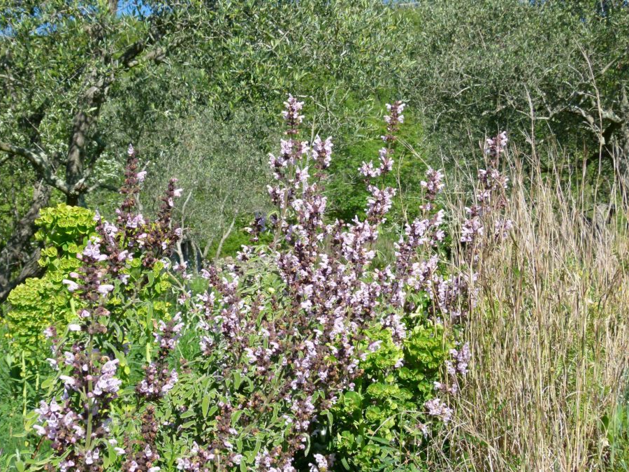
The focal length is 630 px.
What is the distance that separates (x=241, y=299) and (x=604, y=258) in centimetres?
234

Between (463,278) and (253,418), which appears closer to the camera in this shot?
(253,418)

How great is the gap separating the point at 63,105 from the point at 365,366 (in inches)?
185

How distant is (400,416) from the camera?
330 cm

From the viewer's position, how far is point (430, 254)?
13.5ft

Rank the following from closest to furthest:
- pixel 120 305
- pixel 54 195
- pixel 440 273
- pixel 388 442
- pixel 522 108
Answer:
pixel 120 305
pixel 388 442
pixel 440 273
pixel 522 108
pixel 54 195

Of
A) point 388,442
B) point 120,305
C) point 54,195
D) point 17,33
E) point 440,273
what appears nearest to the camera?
point 120,305

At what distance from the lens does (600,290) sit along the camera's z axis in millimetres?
3829

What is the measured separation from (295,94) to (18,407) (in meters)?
3.46

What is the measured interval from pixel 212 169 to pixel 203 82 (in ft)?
24.9

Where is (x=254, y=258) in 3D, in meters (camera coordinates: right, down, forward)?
(-0.32, 0.12, 3.40)

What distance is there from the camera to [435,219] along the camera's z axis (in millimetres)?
3888

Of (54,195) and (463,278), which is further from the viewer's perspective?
(54,195)

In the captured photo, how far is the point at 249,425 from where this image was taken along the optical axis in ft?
9.22

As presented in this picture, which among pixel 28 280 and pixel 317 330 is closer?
pixel 317 330

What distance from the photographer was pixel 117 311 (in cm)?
275

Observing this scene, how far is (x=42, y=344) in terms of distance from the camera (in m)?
4.75

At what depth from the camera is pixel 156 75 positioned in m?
5.93

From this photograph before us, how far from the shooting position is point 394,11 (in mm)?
7137

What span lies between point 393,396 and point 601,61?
7834 millimetres

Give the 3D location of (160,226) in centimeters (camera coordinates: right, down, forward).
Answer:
(-69, -4, 279)

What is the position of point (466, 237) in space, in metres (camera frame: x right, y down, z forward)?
(0.95, 0.01, 3.94)

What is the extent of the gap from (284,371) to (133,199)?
1135 mm
